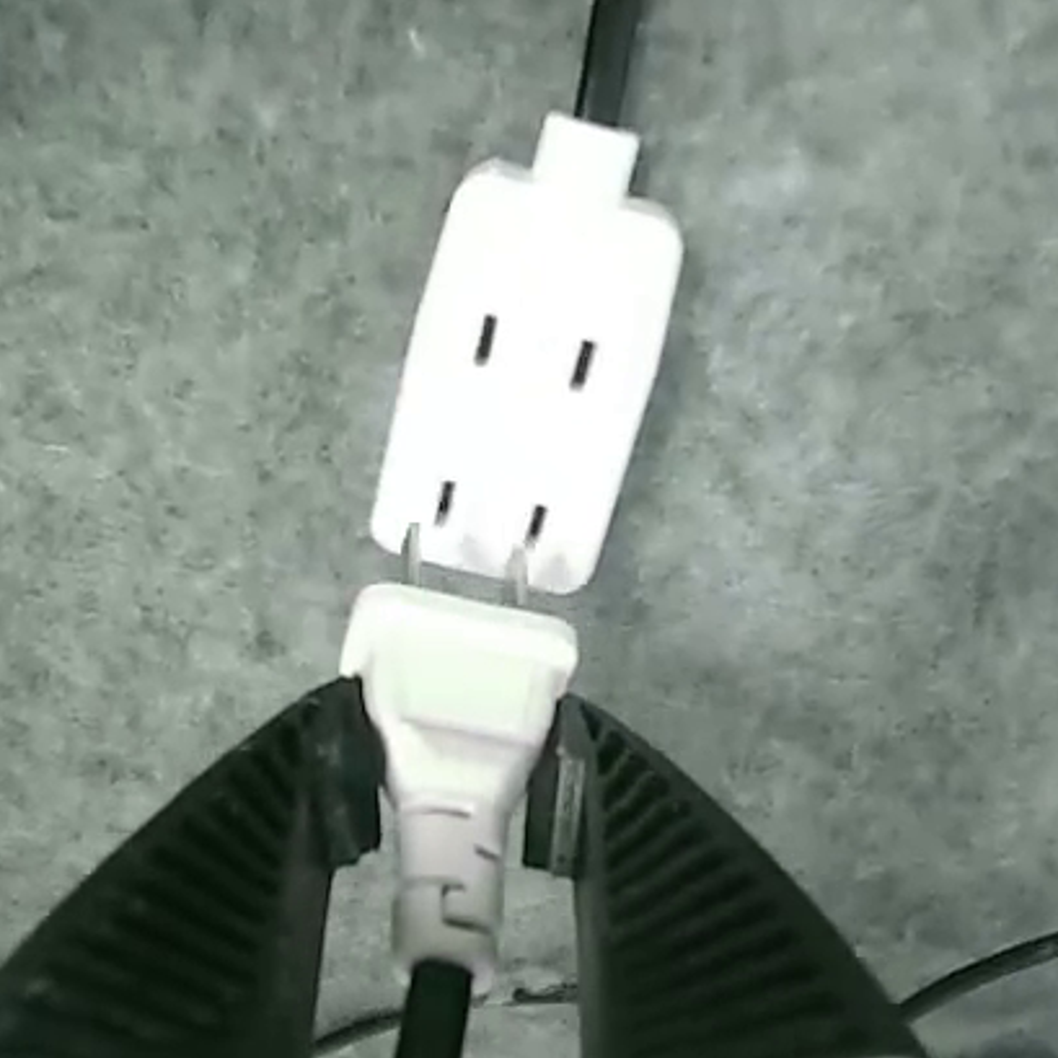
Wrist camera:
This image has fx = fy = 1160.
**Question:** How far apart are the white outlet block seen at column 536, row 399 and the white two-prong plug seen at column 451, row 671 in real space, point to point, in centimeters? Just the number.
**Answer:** 3.4

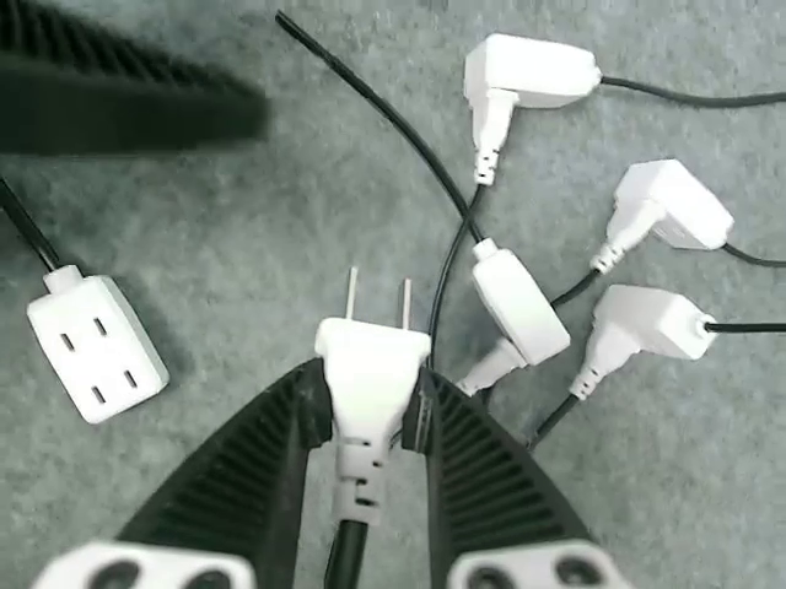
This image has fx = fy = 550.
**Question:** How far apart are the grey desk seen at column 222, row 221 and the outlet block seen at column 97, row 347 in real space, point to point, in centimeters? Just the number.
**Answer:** 6.7

